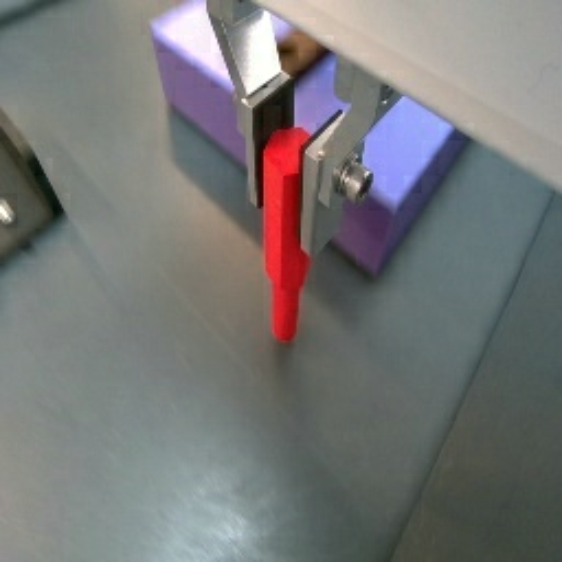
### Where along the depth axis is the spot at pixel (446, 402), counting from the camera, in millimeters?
197 millimeters

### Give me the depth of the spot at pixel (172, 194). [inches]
10.6 inches

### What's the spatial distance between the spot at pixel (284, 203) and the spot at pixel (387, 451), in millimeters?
119 millimeters

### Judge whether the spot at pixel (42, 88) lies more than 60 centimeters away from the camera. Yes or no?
no

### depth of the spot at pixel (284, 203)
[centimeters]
13.9 centimeters

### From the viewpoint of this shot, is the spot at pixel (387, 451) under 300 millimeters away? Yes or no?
yes

